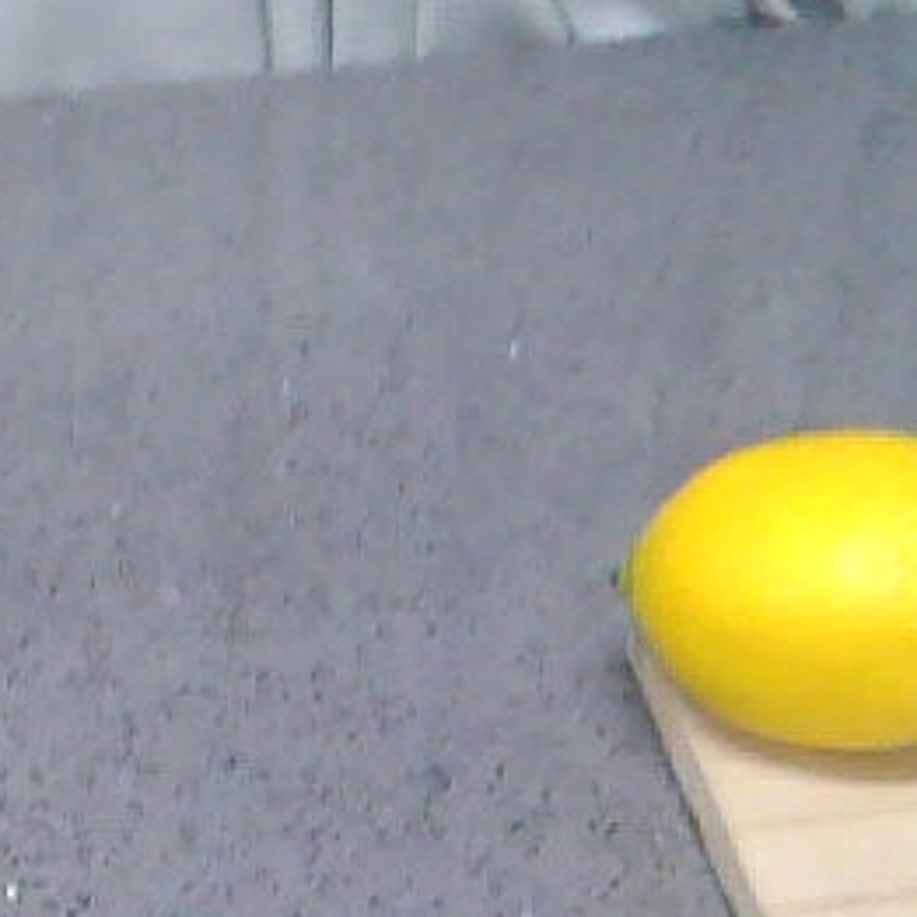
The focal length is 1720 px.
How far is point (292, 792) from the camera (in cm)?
40.7
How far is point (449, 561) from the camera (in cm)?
46.5
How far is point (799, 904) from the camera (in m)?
0.354
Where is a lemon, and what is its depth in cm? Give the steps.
Location: (838, 586)
Endpoints: (850, 432), (850, 747)
Size in the image = 747 - 432 = 315 px
True size ≈ 6.5 cm
Distance from the camera = focal length * true size / size in the image = 1720 * 6.5 / 315 = 35.5 cm
